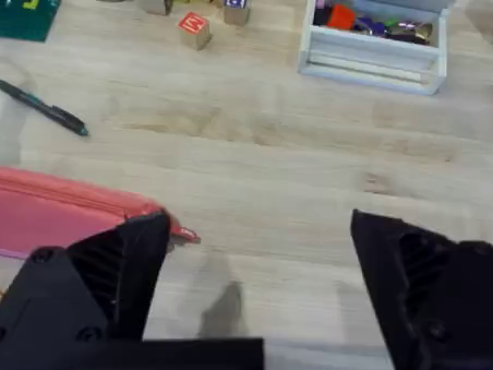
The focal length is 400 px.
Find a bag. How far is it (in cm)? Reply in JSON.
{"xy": [14, 211], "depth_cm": 35.8}
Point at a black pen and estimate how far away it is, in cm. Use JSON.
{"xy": [55, 114], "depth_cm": 47.5}
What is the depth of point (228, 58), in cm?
53.1
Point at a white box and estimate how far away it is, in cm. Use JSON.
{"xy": [348, 56], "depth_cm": 52.7}
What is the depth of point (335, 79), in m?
0.527
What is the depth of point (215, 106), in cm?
50.2
